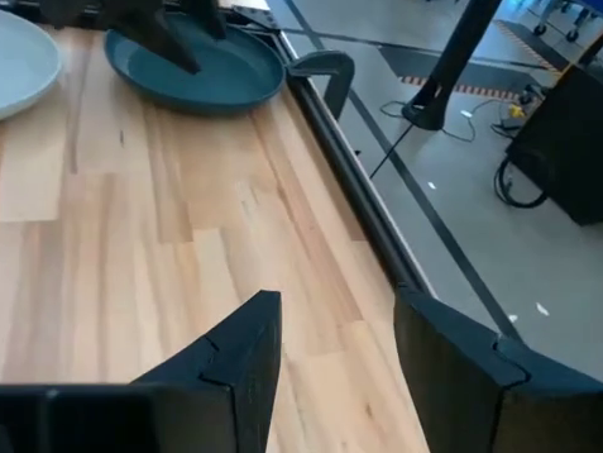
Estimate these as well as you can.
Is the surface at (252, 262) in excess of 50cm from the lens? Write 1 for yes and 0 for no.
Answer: 0
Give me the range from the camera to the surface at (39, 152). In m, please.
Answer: 0.346m.
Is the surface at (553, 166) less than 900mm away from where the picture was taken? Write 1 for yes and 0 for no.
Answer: 0
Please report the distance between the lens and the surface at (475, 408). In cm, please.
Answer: 6.5cm.
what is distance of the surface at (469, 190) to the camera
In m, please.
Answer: 2.010m.
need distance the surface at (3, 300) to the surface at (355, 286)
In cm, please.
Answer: 24.8cm.
